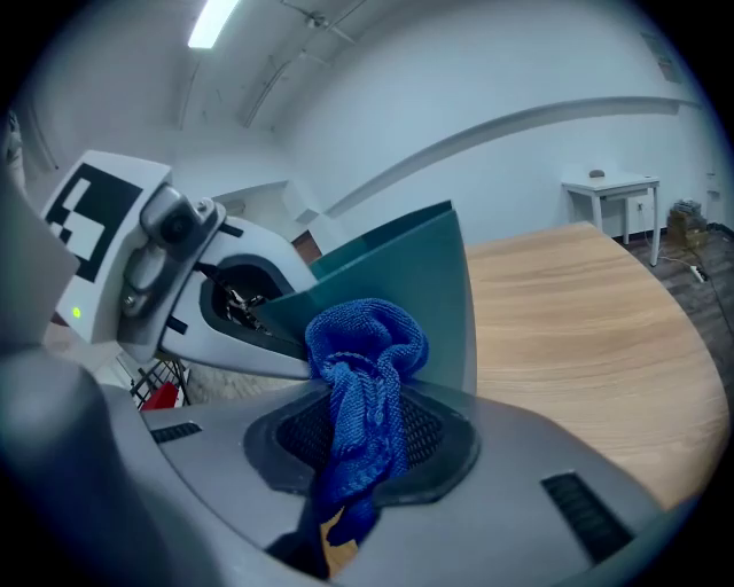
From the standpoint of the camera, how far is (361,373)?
0.086 metres

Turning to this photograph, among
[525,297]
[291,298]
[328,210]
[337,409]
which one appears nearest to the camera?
[337,409]

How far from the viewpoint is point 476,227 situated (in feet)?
5.613

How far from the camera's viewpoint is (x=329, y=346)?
9.7 cm

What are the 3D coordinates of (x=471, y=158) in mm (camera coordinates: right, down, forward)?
(1069, -1333, 1337)

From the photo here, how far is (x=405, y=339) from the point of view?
96 mm

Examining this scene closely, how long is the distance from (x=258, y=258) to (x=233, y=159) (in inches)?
106.71

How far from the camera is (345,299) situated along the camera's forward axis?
0.326 ft

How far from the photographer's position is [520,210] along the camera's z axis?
136.4 cm

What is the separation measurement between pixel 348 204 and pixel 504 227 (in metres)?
1.995

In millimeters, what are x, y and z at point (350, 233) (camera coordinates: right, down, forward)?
(-232, -889, 2585)

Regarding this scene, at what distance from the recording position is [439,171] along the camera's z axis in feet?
5.131

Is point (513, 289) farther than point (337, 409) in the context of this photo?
Yes

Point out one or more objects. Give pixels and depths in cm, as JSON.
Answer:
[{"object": "bunched blue cloth", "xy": [364, 396], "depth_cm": 7.7}]

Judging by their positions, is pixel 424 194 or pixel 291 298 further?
pixel 424 194

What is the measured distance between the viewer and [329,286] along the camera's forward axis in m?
0.095

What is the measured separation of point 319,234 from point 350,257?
2.703 metres

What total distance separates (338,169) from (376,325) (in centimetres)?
249.0
